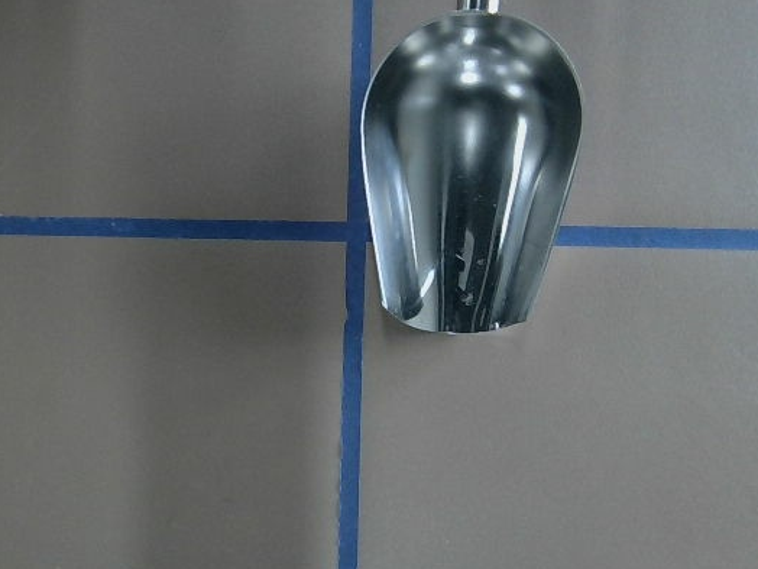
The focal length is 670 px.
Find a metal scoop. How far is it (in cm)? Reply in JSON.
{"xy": [473, 175], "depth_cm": 31.0}
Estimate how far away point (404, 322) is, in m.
0.333
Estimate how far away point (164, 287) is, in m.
0.352
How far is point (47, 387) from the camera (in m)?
0.355
